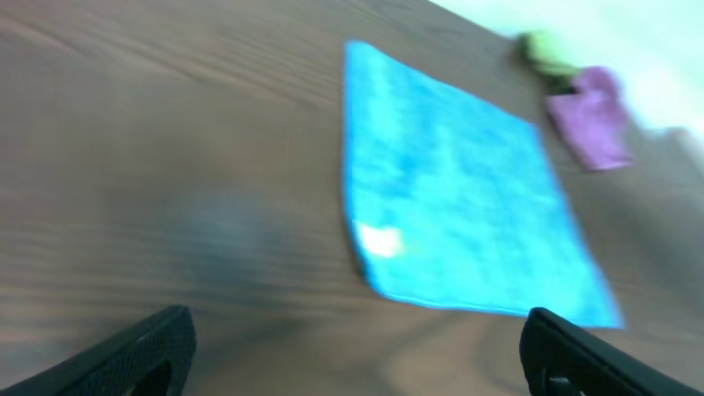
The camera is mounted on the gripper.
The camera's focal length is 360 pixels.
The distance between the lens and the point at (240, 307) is 201 millimeters.
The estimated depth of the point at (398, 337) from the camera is 240 millimeters.
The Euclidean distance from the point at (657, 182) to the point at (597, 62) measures 304 millimeters.
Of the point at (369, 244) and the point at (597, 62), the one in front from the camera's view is the point at (369, 244).
